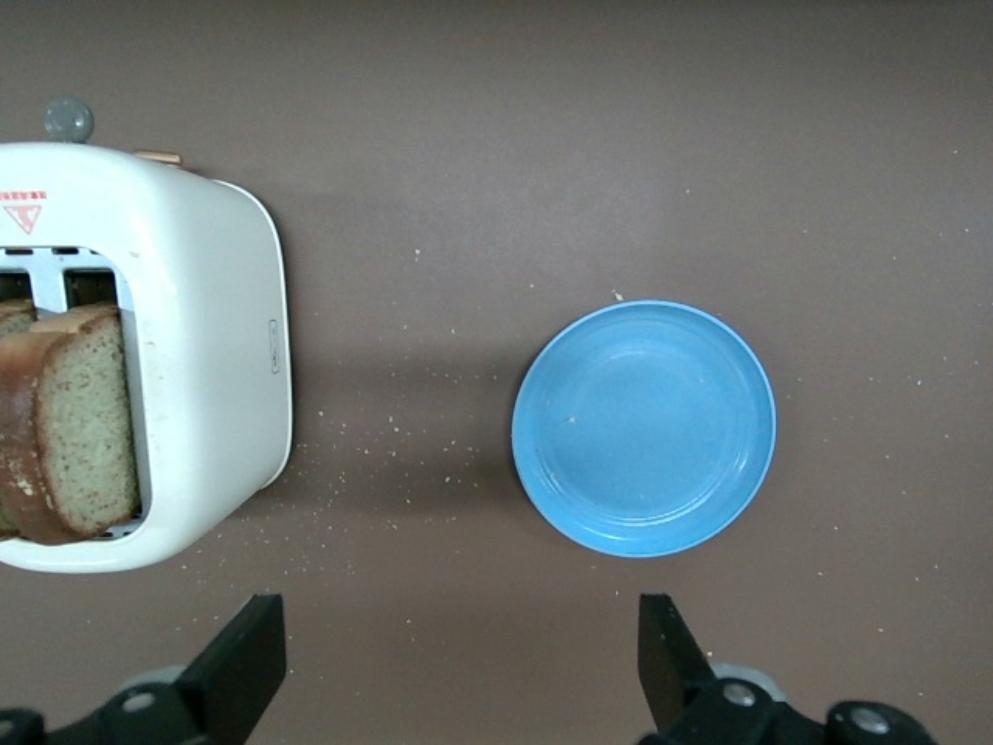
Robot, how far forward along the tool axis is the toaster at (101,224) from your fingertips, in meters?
0.133 m
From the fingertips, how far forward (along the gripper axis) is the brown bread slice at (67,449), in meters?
0.100 m
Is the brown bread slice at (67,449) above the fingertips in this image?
yes
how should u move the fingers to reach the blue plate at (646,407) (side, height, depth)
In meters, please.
right by 0.122 m / up by 0.014 m / forward by 0.303 m
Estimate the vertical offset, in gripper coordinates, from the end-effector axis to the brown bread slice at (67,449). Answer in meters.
up by 0.023 m
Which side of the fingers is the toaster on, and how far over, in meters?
left by 0.182 m
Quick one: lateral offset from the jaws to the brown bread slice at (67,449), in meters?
left by 0.181 m
